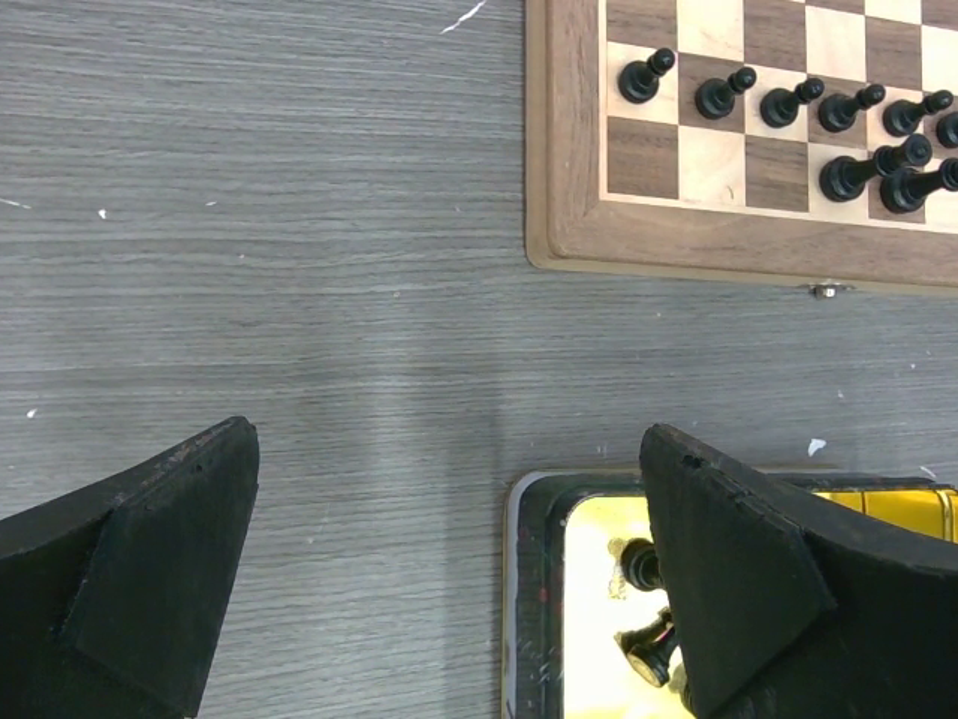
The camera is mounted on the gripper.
Question: How far would the fingers have to move in a straight line to touch the black pawn at column 716, row 93?
A. 8 inches
B. 1 inch
C. 2 inches
D. 3 inches
Answer: A

Question: which way to nudge the arm for the board at column 671, row 193, left or right
A. right
B. left
Answer: A

Question: What's the along-axis gap between the gripper tips and the board at column 671, row 193?
Answer: 5 inches

